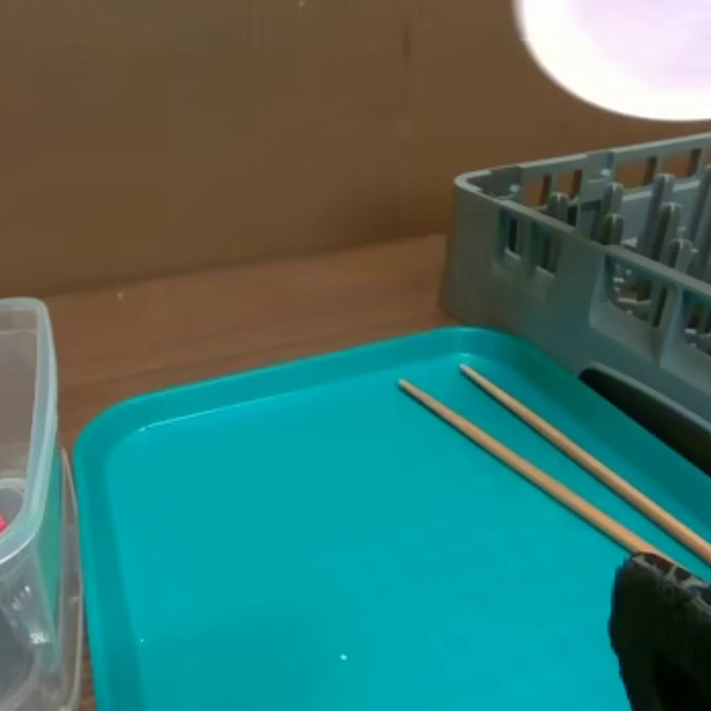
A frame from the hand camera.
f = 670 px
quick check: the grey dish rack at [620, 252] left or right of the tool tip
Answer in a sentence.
To line up with the grey dish rack at [620, 252], the gripper must shift right.
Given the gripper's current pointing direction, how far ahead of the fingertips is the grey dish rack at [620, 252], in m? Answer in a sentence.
Looking down the gripper's axis, the fingertips are behind the grey dish rack at [620, 252] by 0.287m.
